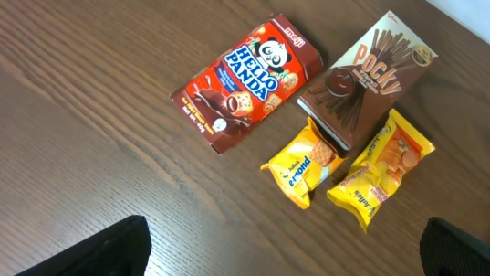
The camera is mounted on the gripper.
How far would the fingers have to move in a straight line to touch the Hello Panda box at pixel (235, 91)? Reply in plain English.
I estimate 20.6 cm.
Left or right of the gripper: the yellow packet at pixel (400, 146)? Reply in plain English.
Easy: right.
How much approach distance remains between the fingertips and the yellow packet at pixel (400, 146)? Reply in plain English.
Around 19.6 cm forward.
